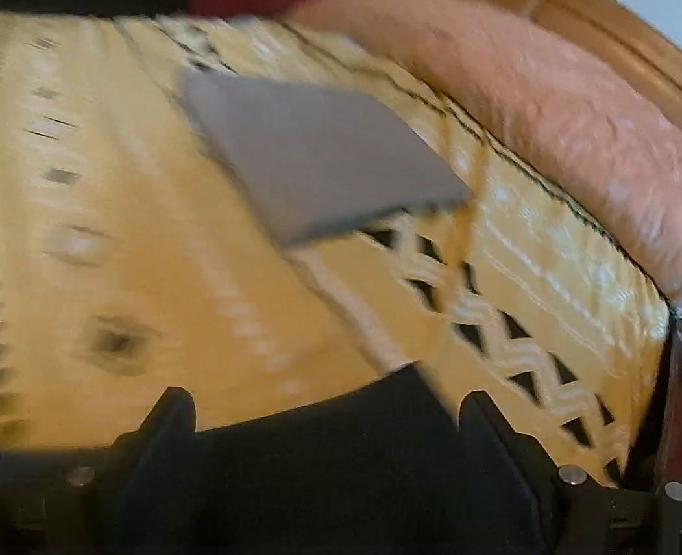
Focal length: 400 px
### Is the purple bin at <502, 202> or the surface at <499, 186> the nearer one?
No purple bin in view

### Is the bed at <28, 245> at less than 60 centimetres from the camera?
Yes

